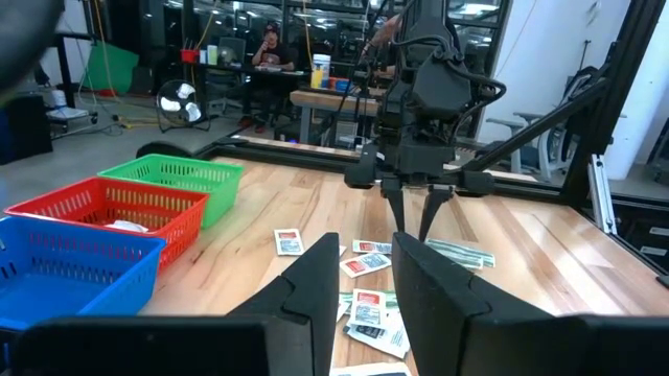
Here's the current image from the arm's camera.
From the camera, how far is the surface at (x=144, y=57) in feet? No need to be exact.
Answer:
14 ft
Please compute the straight-line distance between the surface at (x=144, y=57) and the surface at (x=18, y=113). Use feet. No need to be exact.
Answer:
7 ft
Report the depth value at the surface at (x=44, y=87). Use feet. No need to be exact.
Answer:
11 ft
What's nearer the camera in this picture, the surface at (x=75, y=257) or the surface at (x=400, y=100)?
Answer:
the surface at (x=75, y=257)
Please tell me the depth of the surface at (x=18, y=113) as seen from the camera. Use feet. No need to be exact.
Answer:
9 ft
From the camera, how far is the surface at (x=648, y=109) in feet? No need to be exact.
Answer:
11 ft
